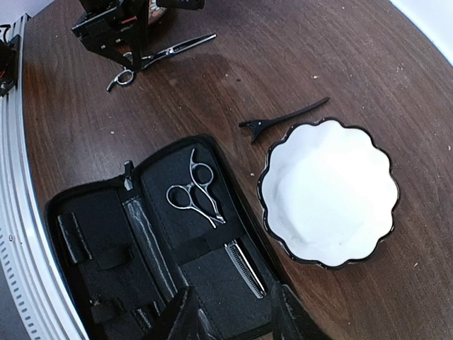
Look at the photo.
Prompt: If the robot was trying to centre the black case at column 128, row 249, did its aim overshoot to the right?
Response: yes

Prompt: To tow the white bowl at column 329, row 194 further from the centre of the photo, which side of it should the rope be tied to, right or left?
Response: right

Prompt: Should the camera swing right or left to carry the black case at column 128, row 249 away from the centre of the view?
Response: right

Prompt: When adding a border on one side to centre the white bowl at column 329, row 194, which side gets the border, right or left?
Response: right

